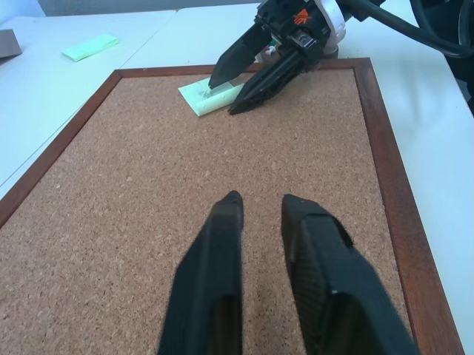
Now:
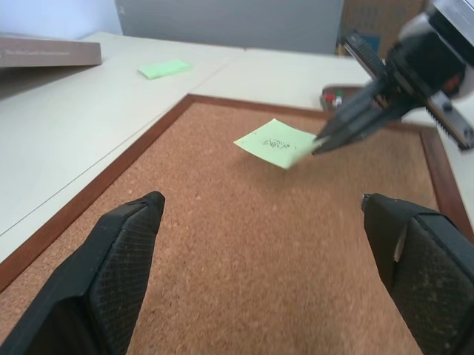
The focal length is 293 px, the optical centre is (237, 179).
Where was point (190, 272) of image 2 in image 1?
[123, 256]
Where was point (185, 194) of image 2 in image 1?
[115, 177]
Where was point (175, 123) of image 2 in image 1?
[102, 105]
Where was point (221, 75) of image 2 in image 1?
[151, 43]
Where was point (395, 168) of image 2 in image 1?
[328, 110]
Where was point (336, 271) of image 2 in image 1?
[269, 225]
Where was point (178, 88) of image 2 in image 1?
[107, 65]
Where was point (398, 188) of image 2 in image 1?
[330, 130]
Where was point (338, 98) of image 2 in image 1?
[272, 46]
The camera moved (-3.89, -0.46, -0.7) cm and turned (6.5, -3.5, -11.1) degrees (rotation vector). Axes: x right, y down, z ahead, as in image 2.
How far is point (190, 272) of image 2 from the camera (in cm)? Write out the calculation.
Same point in image 1: (123, 256)
Lens distortion: small
Corrected for the turn = (123, 256) rotated by (-6.5, 3.5, 11.1) degrees = (124, 268)
Disparity in x = 124 − 190 = -66 px
Pixels from centre = 124 − 237 = -113 px
Depth = (focal length × move right − pixels from centre × move ahead) ÷ disparity = (293 × (-3.89) − (-113) × (-0.7)) ÷ (-66) = (-1139.77 − 79.1) ÷ (-66) = -1218.87 ÷ (-66) = 18.5 cm
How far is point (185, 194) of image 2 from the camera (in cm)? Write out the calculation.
Same point in image 1: (115, 177)
Lens distortion: small
Corrected for the turn = (115, 177) rotated by (-6.5, 3.5, 11.1) degrees = (135, 189)
Disparity in x = 135 − 185 = -50 px
Pixels from centre = 135 − 237 = -102 px
Depth = (focal length × move right − pixels from centre × move ahead) ÷ disparity = (293 × (-3.89) − (-102) × (-0.7)) ÷ (-50) = (-1139.77 − 71.4) ÷ (-50) = -1211.17 ÷ (-50) = 24.2 cm
